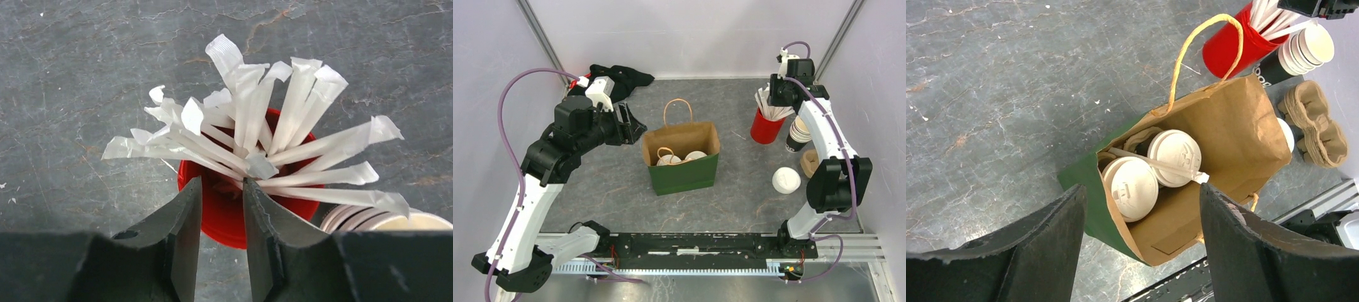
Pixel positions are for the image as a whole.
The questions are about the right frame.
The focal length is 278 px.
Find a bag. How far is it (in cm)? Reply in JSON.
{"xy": [1228, 128], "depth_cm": 37.8}
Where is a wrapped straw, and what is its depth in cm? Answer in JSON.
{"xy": [1158, 164], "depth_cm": 40.8}
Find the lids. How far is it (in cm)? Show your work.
Position in the image: (1132, 188)
Edge pixels: (1133, 158), (1135, 220)
Apparent span = sqrt((1135 - 1133)^2 + (220 - 158)^2) = 62 px
Real span: about 8.3 cm
Depth = focal length * real span / apparent span = 278 * 8.3 / 62 = 37.2 cm
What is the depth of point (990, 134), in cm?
44.2
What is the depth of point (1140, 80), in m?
0.567
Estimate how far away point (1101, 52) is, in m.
0.545
